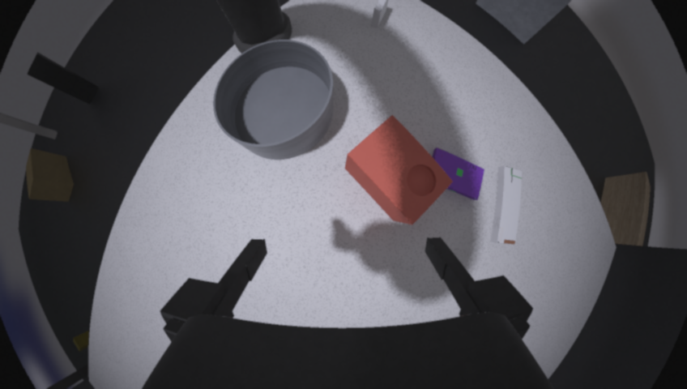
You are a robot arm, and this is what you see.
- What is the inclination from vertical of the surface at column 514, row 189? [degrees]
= 90
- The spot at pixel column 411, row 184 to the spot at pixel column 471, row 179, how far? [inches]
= 4.6
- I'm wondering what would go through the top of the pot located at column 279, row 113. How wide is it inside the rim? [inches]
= 4.9
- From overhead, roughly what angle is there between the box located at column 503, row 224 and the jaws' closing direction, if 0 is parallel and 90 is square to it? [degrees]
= 80
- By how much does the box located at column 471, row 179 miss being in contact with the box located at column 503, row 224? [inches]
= 1.3
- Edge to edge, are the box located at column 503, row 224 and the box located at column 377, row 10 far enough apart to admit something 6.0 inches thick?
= yep
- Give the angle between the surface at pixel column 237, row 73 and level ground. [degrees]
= 90
